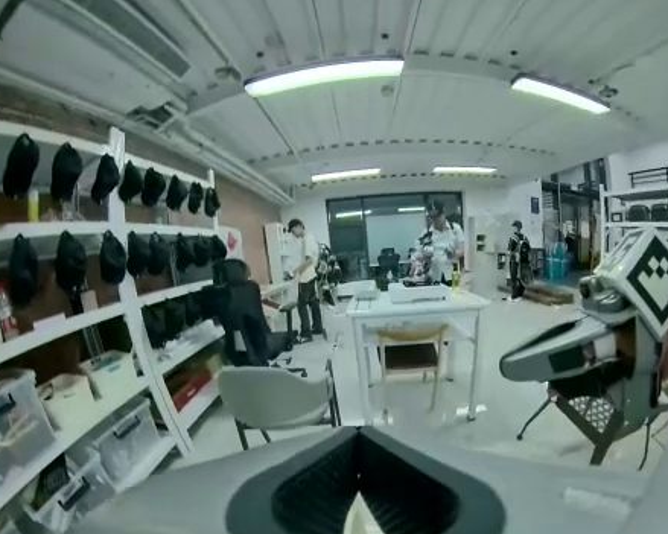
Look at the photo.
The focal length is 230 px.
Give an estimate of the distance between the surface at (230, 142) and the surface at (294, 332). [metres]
2.757 metres
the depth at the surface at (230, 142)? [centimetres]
297.8 centimetres
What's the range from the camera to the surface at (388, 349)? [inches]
53.9 inches
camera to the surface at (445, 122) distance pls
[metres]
2.725 metres
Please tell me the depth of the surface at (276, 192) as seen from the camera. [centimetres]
425.8 centimetres
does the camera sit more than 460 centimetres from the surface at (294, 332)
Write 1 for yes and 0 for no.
0
